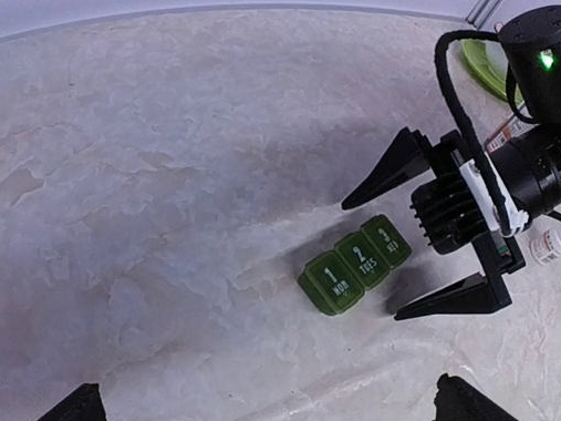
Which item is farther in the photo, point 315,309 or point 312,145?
point 312,145

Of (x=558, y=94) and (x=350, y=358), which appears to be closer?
(x=558, y=94)

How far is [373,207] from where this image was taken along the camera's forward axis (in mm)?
335

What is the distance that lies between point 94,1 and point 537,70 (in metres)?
0.436

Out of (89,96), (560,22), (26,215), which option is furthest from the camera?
(89,96)

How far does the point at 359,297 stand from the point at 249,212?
0.339ft

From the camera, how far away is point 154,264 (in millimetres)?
255

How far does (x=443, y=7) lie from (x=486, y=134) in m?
0.344

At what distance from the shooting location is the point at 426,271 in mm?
318

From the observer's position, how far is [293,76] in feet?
1.291

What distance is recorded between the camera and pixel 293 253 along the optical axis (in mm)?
290

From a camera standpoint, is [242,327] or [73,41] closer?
[242,327]

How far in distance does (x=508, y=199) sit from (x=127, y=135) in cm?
27.5

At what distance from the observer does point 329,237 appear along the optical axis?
30.6 centimetres

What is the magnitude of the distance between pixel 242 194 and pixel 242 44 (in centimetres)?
19.2

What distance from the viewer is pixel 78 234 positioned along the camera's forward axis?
0.247 m

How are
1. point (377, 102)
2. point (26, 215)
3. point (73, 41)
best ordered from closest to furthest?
point (26, 215) < point (73, 41) < point (377, 102)

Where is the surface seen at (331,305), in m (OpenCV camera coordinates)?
(0.034, 0.062, 0.252)

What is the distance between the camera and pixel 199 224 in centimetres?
28.0

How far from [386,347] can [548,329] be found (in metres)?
0.210

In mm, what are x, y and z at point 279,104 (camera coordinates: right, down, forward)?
(-1, -101, 365)

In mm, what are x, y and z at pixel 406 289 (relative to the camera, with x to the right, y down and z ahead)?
(103, 64, 303)

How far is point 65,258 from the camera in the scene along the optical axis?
0.776 ft
